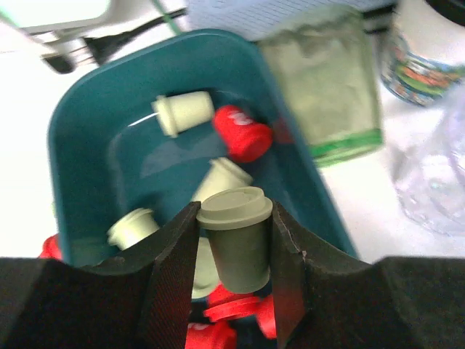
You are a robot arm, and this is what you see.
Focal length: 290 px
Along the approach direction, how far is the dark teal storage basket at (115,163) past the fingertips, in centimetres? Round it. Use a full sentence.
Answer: Projected onto the approach axis, the distance from the fingertips to the dark teal storage basket at (115,163) comes to 9 cm.
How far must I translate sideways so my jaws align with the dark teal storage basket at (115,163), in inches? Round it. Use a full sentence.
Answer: The side offset from the fingertips to the dark teal storage basket at (115,163) works out to 4 in left.
